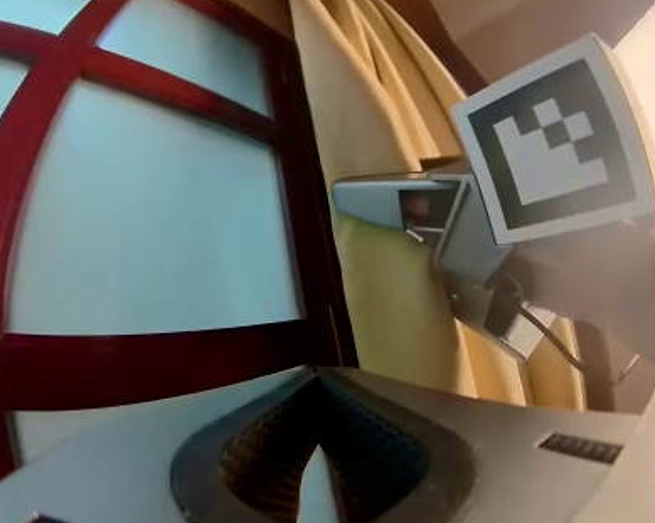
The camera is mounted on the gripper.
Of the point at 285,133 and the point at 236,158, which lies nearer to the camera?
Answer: The point at 236,158.
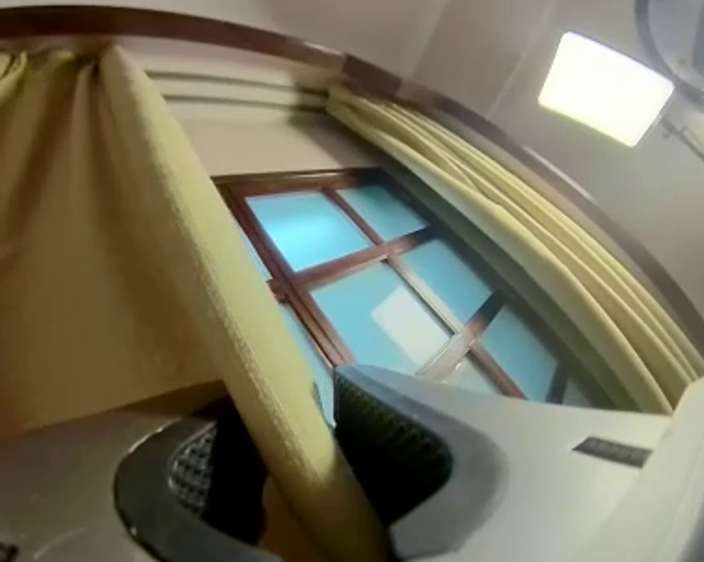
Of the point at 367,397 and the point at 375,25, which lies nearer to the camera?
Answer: The point at 367,397.
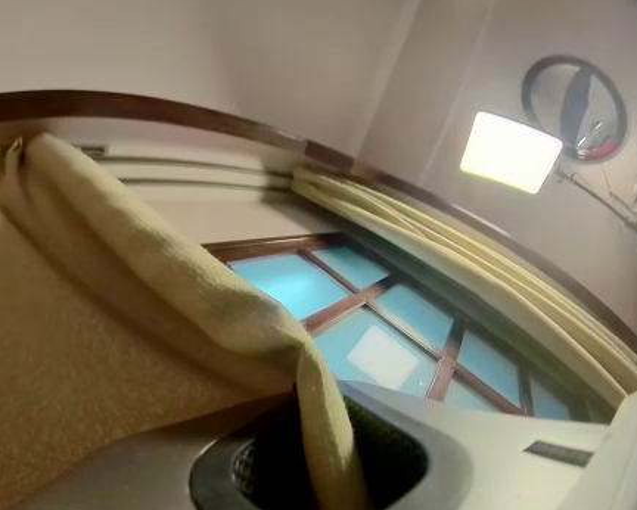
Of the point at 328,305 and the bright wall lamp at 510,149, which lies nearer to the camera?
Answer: The point at 328,305.
